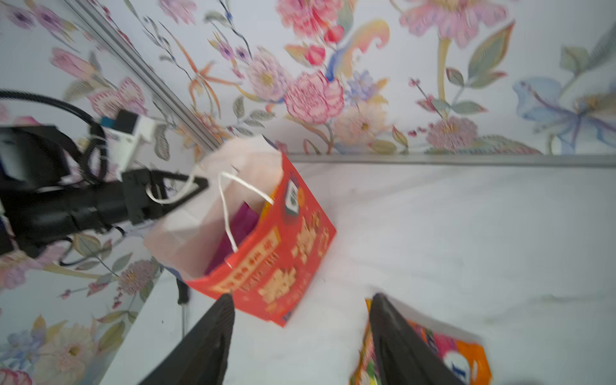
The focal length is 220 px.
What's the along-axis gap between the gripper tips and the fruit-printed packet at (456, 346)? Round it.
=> Approximately 10cm.
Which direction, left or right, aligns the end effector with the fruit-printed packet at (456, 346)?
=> Right.
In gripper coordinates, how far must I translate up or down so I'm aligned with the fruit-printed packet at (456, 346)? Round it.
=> 23cm down.
